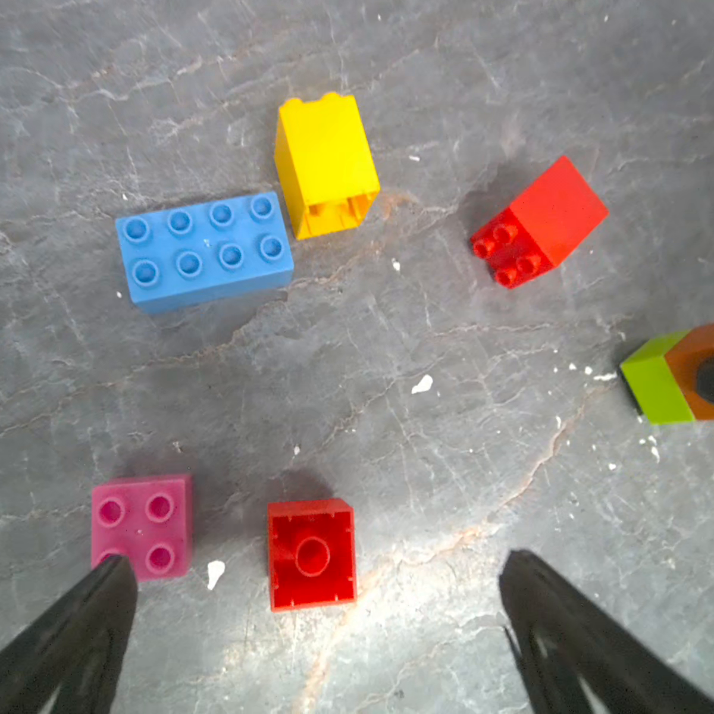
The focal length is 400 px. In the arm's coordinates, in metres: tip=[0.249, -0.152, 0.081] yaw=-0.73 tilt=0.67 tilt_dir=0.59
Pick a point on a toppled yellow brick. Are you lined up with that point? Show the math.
Toppled yellow brick: pixel (327, 164)
Going straight down, the gripper lands at: (286, 531)
Offset right in the picture ≈ 0.012 m
Offset up in the picture ≈ 0.131 m
Picture right, in the arm's axes = (cos(yaw), sin(yaw)) = (cos(-0.73), sin(-0.73)) = (0.745, -0.667)
Picture up, in the arm's axes = (-sin(yaw), cos(yaw)) = (0.667, 0.745)
Move = offset right · picture right + offset up · picture up = 0.012 · (0.745, -0.667) + 0.131 · (0.667, 0.745) = (0.096, 0.090) m
New position = tip + move = (0.249, -0.152) + (0.096, 0.090) = (0.345, -0.062) m
Length of the move = √(0.096² + 0.090²) = 0.132 m
Lined up (within 0.02 m)? 0.132 ≥ 0.02, so no
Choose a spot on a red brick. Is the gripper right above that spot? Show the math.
Red brick: pixel (310, 554)
Going straight down, the gripper lands at: (286, 531)
Offset right in the picture ≈ 0.009 m
Offset up in the picture ≈ -0.008 m
Picture right, in the arm's axes = (cos(yaw), sin(yaw)) = (cos(-0.73), sin(-0.73)) = (0.745, -0.667)
Picture up, in the arm's axes = (-sin(yaw), cos(yaw)) = (0.667, 0.745)
Move = offset right · picture right + offset up · picture up = 0.009 · (0.745, -0.667) + (-0.008) · (0.667, 0.745) = (0.001, -0.012) m
New position = tip + move = (0.249, -0.152) + (0.001, -0.012) = (0.250, -0.164) m
Length of the move = √(0.001² + (-0.012)²) = 0.012 m
Lined up (within 0.02 m)? 0.012 < 0.02, so yes
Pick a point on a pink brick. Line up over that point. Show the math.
Pink brick: pixel (142, 525)
Going straight down, the gripper lands at: (286, 531)
Offset right in the picture ≈ -0.052 m
Offset up in the picture ≈ 0.004 m
Picture right, in the arm's axes = (cos(yaw), sin(yaw)) = (cos(-0.73), sin(-0.73)) = (0.745, -0.667)
Picture up, in the arm's axes = (-sin(yaw), cos(yaw)) = (0.667, 0.745)
Move = offset right · picture right + offset up · picture up = -0.052 · (0.745, -0.667) + 0.004 · (0.667, 0.745) = (-0.036, 0.038) m
New position = tip + move = (0.249, -0.152) + (-0.036, 0.038) = (0.213, -0.114) m
Length of the move = √((-0.036)² + 0.038²) = 0.052 m
Lined up to begin with (within 0.02 m)? 0.052 ≥ 0.02, so no
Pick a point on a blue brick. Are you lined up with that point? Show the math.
Blue brick: pixel (206, 250)
Going straight down, the gripper lands at: (286, 531)
Offset right in the picture ≈ -0.033 m
Offset up in the picture ≈ 0.100 m
Picture right, in the arm's axes = (cos(yaw), sin(yaw)) = (cos(-0.73), sin(-0.73)) = (0.745, -0.667)
Picture up, in the arm's axes = (-sin(yaw), cos(yaw)) = (0.667, 0.745)
Move = offset right · picture right + offset up · picture up = -0.033 · (0.745, -0.667) + 0.100 · (0.667, 0.745) = (0.042, 0.097) m
New position = tip + move = (0.249, -0.152) + (0.042, 0.097) = (0.291, -0.055) m
Length of the move = √(0.042² + 0.097²) = 0.106 m
Lined up (within 0.02 m)? 0.106 ≥ 0.02, so no
